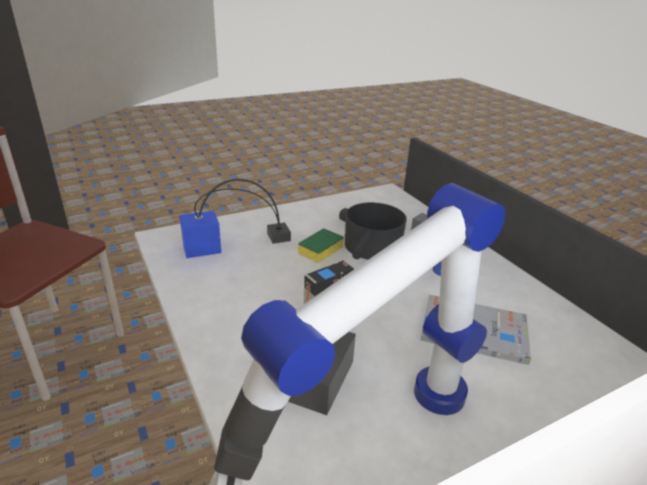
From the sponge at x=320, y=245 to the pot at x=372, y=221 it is 0.22m.
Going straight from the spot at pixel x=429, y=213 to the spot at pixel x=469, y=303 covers 0.17m.
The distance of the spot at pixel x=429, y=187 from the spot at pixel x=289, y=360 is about 1.31m.
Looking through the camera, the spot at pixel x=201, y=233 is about 1.27m away.
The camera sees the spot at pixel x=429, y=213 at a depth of 0.71m.
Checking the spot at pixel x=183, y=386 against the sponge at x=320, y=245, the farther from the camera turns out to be the spot at pixel x=183, y=386.
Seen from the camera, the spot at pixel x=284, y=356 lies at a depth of 0.50m.
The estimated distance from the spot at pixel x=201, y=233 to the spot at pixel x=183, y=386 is 0.86m.
